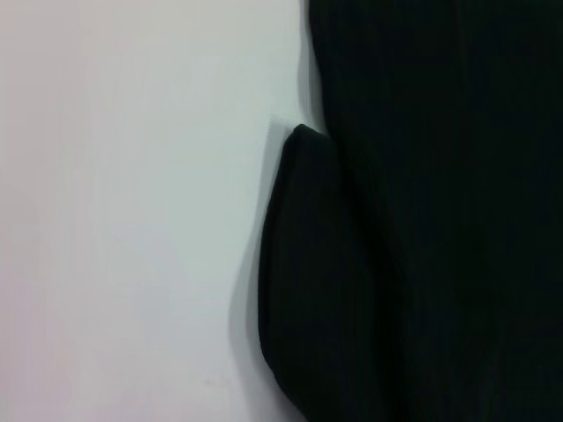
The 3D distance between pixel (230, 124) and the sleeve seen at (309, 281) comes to 7.3cm.
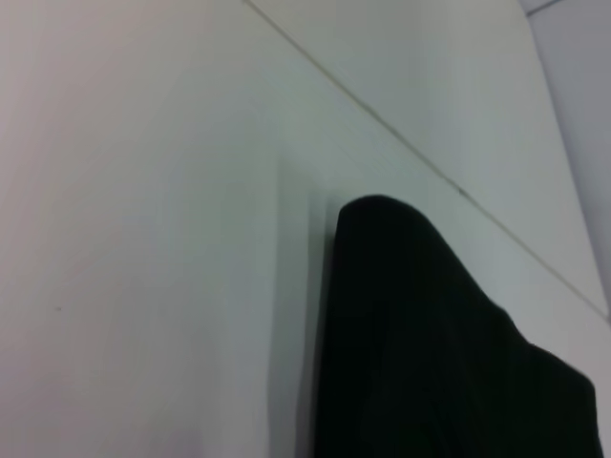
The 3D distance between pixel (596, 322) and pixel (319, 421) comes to 55.0cm.
